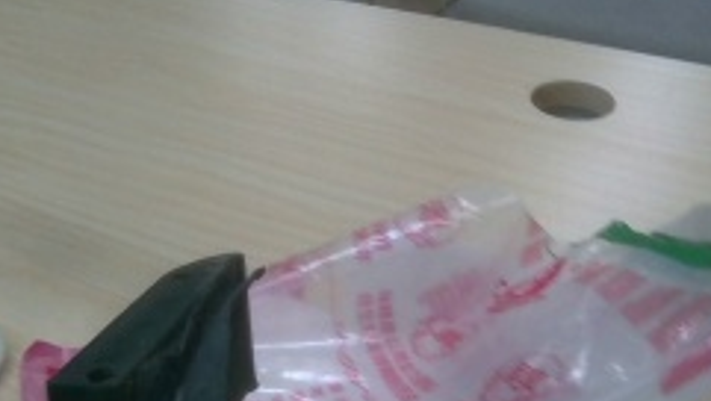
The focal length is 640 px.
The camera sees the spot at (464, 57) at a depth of 43 centimeters.
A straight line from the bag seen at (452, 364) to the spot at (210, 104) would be 28 centimeters long.
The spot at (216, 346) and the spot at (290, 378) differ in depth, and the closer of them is the spot at (216, 346).
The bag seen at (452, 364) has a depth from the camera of 16 centimeters.
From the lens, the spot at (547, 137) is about 35 centimeters away.
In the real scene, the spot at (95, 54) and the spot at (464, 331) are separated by 38 centimeters, point to point.
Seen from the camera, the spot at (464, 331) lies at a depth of 17 centimeters.
